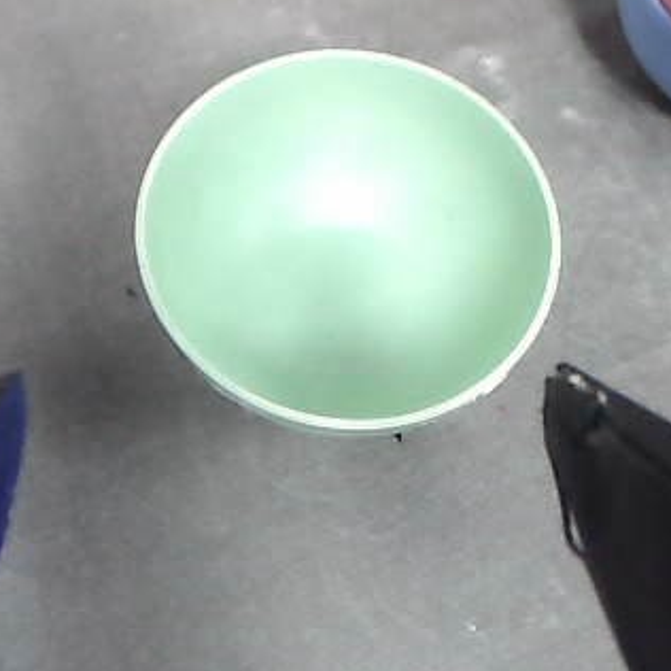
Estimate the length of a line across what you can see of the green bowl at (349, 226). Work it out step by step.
Real size ≈ 14.9 cm
Edges: (136, 241), (557, 241)
Size in pixels = 557 − 136 = 421 px
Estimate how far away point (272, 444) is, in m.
0.378
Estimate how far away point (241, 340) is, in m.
0.371
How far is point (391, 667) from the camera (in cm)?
34.0
